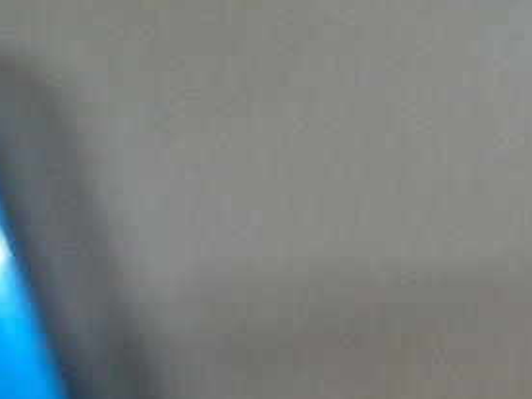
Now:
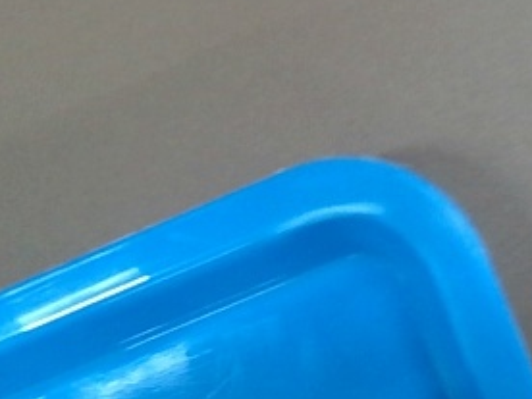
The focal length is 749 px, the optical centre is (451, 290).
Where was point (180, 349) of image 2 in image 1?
out of view
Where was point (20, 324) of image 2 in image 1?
out of view
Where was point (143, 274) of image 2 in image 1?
out of view
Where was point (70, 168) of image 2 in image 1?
out of view
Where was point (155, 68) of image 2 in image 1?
out of view
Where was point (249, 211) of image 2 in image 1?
out of view
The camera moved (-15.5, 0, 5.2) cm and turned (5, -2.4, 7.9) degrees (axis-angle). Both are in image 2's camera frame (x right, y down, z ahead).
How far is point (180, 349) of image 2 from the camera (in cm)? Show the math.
In image 1: out of view, so can't triangulate
Estimated depth ≈ 21.2 cm
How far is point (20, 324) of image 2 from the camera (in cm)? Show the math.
In image 1: out of view, so can't triangulate
Estimated depth ≈ 18.0 cm
